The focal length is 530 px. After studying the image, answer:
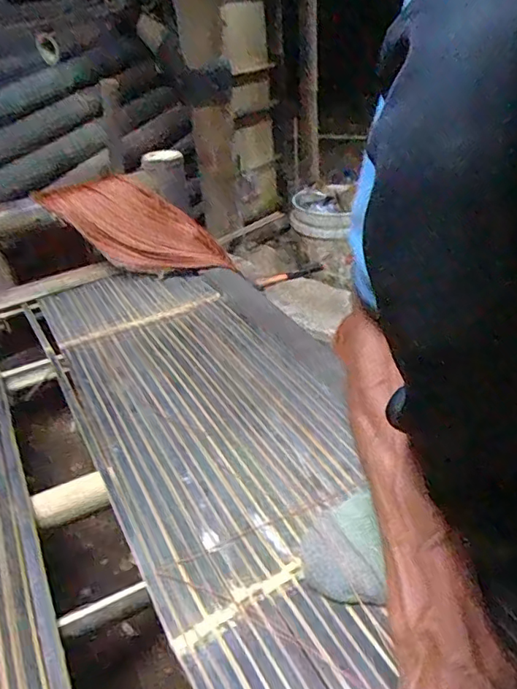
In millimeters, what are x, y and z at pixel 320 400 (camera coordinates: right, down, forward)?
(73, 66, 625)

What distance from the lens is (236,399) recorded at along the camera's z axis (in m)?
0.636

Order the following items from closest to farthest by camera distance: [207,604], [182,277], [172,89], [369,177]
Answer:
[369,177]
[207,604]
[182,277]
[172,89]

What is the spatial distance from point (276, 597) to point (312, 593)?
2.9 centimetres

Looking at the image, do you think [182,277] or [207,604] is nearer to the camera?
[207,604]

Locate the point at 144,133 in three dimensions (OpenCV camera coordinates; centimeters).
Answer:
(-33.3, -61.6, 154.3)

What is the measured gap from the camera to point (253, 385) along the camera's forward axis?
65.8 centimetres

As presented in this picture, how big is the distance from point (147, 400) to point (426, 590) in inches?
16.50

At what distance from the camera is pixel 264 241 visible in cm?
182.9

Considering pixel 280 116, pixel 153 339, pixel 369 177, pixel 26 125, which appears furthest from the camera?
pixel 280 116

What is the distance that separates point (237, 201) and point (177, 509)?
1551mm

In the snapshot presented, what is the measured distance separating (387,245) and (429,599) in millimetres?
209

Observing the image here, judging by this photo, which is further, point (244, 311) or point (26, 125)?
point (26, 125)

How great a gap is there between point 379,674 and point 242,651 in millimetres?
98

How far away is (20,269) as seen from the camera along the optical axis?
3.298ft

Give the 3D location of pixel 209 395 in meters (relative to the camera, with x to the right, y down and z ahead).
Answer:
(-0.059, 0.061, 0.641)

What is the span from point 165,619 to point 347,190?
175.2 cm

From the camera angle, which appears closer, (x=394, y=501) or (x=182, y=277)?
(x=394, y=501)

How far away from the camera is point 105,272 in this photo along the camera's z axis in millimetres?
940

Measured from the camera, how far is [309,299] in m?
1.399

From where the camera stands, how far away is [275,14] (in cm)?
213.5

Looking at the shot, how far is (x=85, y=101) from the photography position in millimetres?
1177
